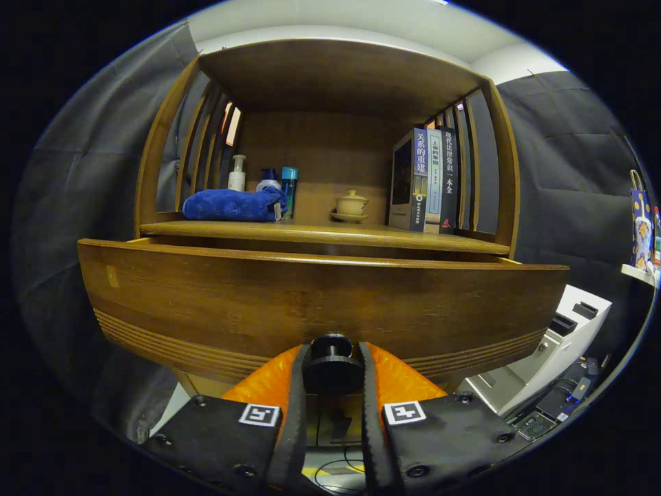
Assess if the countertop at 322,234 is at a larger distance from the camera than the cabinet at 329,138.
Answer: Nope
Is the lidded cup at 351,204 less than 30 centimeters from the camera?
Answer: Nope
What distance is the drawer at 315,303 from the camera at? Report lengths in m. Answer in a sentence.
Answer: The drawer at 315,303 lies at roughly 0.138 meters from the camera.
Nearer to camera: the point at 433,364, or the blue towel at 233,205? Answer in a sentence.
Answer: Of the two, the point at 433,364 and the blue towel at 233,205, the one nearest the camera is the point at 433,364.
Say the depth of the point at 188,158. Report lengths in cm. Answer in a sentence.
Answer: Relative to the camera, the point at 188,158 sits at a depth of 35.2 centimeters.
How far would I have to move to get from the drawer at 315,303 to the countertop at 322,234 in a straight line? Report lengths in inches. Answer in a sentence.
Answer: The distance from the drawer at 315,303 to the countertop at 322,234 is 5.0 inches.
